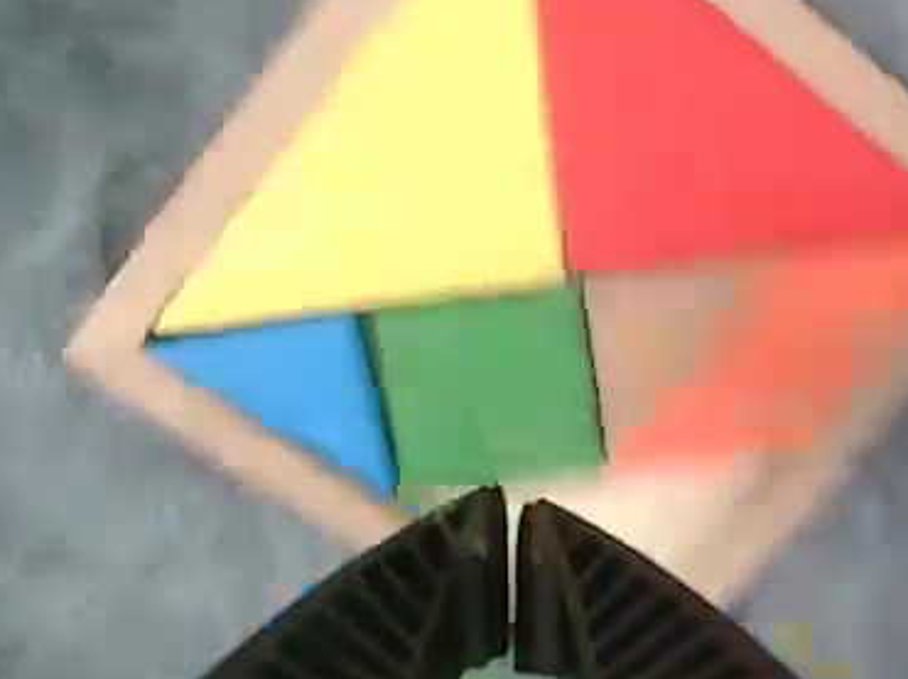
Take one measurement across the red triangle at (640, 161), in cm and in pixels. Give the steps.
Real size ≈ 4.8 cm
Edges: (567, 247), (747, 37)
Size in the image = √((747 - 567)² + (247 - 37)²) = 277 px
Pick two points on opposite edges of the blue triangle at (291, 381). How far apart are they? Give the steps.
Real size ≈ 2.4 cm
Edges: (265, 428), (328, 317)
Size in the image = √((328 - 265)² + (428 - 317)²) = 128 px
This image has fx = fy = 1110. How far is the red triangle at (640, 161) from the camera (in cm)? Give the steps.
Depth = focal length × real size / size in the image = 1110 × 4.8 / 277 = 19.2 cm
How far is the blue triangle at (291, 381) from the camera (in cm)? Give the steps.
Depth = focal length × real size / size in the image = 1110 × 2.4 / 128 = 20.8 cm
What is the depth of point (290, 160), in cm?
19.2
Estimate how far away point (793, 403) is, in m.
0.210
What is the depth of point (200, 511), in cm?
21.0
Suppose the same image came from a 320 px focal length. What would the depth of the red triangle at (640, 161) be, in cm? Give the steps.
Depth = focal length × real size / size in the image = 320 × 4.8 / 277 = 5.5 cm
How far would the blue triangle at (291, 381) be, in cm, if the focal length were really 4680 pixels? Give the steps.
Depth = focal length × real size / size in the image = 4680 × 2.4 / 128 = 87.8 cm
